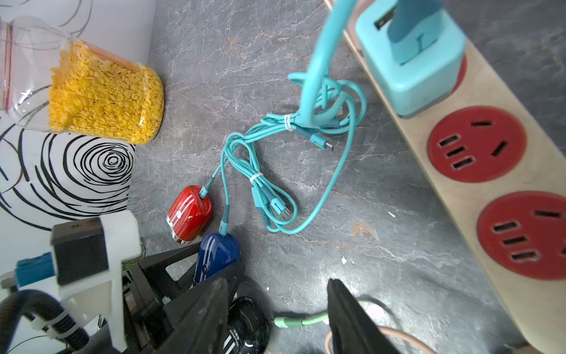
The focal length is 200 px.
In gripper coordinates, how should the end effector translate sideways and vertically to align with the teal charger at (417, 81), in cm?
right 5.4 centimetres, up 8.4 centimetres
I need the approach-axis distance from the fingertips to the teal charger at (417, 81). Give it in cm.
about 2.2 centimetres
